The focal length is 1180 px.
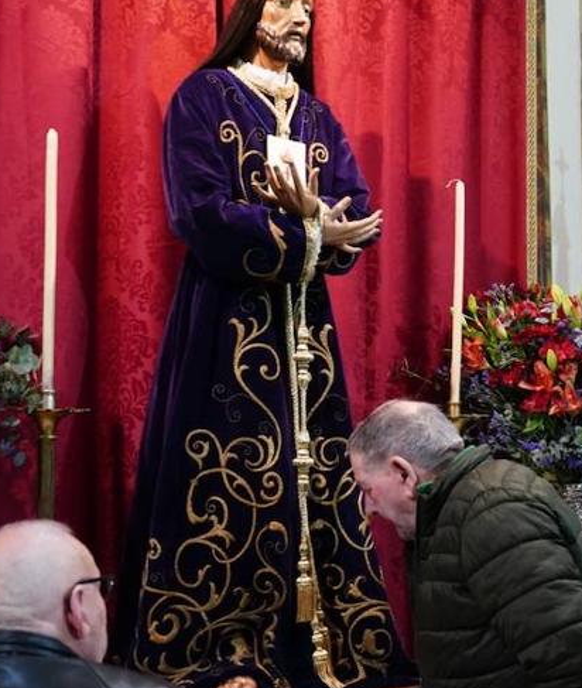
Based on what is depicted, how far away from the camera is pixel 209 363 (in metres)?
2.97

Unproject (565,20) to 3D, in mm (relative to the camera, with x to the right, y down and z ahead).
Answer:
(1082, -1270, 4684)

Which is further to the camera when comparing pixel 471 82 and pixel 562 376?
pixel 471 82

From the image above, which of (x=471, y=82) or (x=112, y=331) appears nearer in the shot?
(x=112, y=331)

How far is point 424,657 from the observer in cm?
219

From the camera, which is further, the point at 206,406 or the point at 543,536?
the point at 206,406

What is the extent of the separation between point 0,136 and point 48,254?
2.15ft

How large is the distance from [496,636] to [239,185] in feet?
4.76

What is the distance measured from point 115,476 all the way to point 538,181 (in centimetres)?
201

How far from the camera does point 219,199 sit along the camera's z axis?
2935 mm

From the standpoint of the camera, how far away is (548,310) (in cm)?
371

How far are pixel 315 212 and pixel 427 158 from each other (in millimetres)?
1248

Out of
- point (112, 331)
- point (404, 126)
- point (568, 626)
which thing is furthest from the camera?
point (404, 126)

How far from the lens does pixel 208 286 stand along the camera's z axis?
3.02 meters

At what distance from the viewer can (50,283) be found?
268 cm

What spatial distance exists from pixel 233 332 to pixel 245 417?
215 mm

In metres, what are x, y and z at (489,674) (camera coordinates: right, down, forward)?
(0.36, 0.59, 2.08)

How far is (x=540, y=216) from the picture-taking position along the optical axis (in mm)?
4365

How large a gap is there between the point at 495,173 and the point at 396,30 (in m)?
0.62

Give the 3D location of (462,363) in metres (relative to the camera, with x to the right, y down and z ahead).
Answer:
(0.54, 0.06, 3.74)

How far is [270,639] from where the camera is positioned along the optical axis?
288 centimetres

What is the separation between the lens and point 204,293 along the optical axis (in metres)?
3.01

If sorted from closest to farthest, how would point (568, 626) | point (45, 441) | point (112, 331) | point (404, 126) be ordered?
point (568, 626)
point (45, 441)
point (112, 331)
point (404, 126)
